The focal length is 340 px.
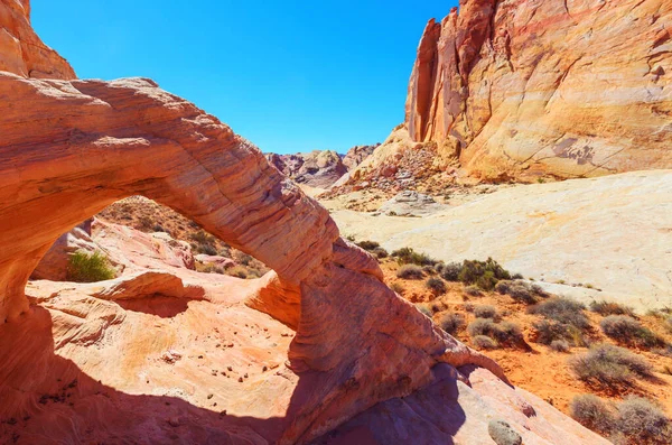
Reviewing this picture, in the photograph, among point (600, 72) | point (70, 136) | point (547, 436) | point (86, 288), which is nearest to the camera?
point (70, 136)

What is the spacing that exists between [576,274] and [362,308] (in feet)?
46.9

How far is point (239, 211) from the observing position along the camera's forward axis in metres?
5.16

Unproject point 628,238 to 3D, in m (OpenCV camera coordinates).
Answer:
(14.01, 0.75, 16.44)

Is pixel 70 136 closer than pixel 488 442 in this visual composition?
Yes

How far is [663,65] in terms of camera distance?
2600 cm

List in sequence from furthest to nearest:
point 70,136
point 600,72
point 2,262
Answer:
point 600,72, point 2,262, point 70,136

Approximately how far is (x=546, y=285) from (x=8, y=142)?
18036 mm

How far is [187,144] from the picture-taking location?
15.8ft

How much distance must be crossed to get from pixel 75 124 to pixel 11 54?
42.1ft

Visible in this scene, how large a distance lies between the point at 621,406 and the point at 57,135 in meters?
11.9

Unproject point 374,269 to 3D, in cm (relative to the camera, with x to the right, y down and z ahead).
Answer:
(80, 98, 713)

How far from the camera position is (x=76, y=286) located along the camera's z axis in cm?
729

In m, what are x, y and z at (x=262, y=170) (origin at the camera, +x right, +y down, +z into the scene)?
(-1.23, -0.86, 5.77)

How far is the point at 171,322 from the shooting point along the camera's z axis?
757 cm

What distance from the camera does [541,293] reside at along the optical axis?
1483cm

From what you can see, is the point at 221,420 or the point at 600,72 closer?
the point at 221,420

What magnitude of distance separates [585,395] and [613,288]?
830 cm

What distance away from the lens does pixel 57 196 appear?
4.43 m

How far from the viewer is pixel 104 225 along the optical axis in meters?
14.0

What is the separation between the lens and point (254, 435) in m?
4.99

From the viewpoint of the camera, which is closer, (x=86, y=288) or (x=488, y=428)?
(x=488, y=428)

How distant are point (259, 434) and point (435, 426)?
2.78 m
